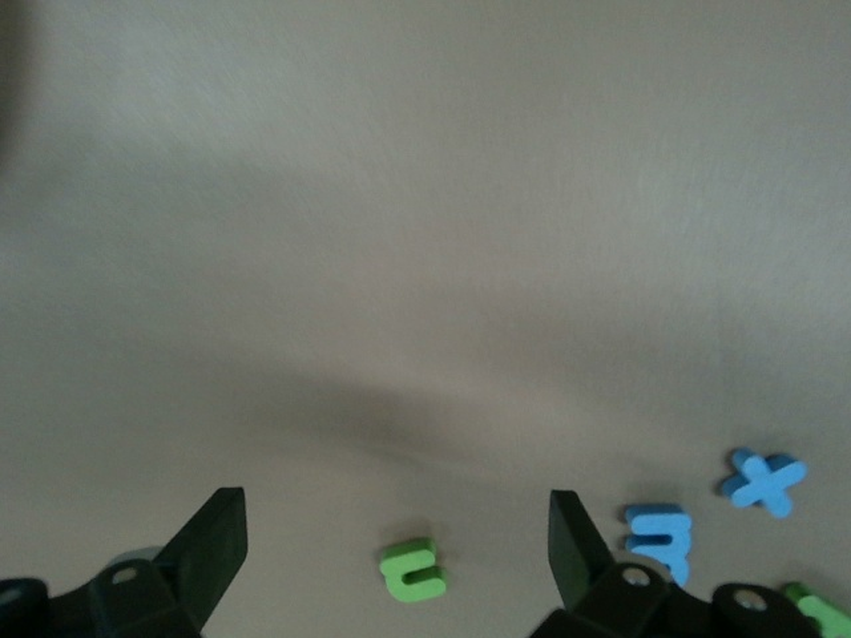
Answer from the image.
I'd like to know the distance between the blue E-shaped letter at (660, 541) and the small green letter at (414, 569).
10.2 cm.
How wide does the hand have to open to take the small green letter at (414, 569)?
2.4 cm.
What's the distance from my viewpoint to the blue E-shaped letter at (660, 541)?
21.0 cm.
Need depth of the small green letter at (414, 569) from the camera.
21.5 cm.
